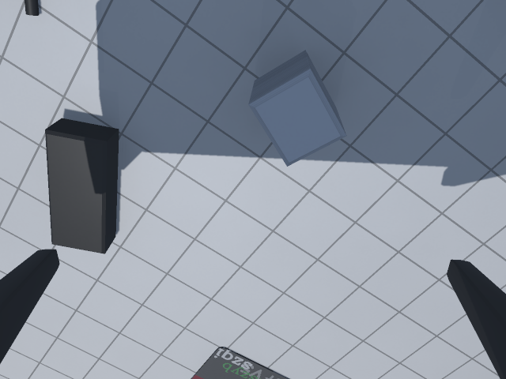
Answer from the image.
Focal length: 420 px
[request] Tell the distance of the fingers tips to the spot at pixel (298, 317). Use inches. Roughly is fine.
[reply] 3 in
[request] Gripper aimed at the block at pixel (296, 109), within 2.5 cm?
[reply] nope
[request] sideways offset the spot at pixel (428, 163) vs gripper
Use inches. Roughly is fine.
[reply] 2 in to the right
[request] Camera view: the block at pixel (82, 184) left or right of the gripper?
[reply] left
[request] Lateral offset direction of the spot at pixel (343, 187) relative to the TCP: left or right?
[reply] right
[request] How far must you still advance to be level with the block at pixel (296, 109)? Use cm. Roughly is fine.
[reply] 1 cm
